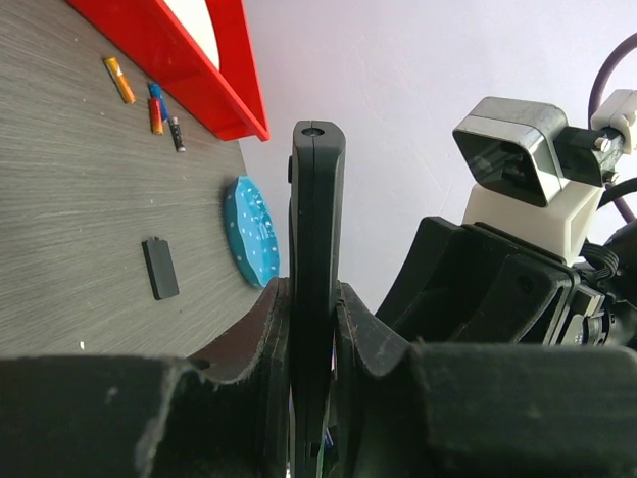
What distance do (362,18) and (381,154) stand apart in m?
0.258

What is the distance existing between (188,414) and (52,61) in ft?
1.217

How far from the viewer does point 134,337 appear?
1.068 feet

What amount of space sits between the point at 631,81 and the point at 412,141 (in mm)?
395

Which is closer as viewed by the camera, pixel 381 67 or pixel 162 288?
pixel 162 288

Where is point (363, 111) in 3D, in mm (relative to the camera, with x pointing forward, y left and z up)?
(773, -88, 245)

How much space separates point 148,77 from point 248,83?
239 millimetres

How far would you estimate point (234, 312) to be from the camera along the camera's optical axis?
54.4cm

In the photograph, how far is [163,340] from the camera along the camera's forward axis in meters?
0.364

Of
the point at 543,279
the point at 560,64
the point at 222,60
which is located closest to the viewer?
the point at 543,279

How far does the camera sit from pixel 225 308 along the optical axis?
51.6 cm

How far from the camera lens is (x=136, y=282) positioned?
1.137 ft

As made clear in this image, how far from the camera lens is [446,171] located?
0.770m

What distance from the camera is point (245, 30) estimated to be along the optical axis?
2.254 feet

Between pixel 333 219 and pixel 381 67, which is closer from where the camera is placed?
pixel 333 219

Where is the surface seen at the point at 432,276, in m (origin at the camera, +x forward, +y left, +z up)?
(0.187, -0.053, -0.017)

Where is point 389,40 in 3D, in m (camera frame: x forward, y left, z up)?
(0.756, -0.135, 0.377)

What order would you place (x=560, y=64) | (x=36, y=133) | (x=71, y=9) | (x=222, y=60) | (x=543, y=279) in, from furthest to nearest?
(x=560, y=64)
(x=222, y=60)
(x=71, y=9)
(x=36, y=133)
(x=543, y=279)

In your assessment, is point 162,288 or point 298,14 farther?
point 298,14

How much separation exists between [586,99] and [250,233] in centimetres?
66.2

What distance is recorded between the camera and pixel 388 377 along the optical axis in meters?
0.042

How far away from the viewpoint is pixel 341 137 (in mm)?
98

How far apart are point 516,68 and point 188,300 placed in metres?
0.708
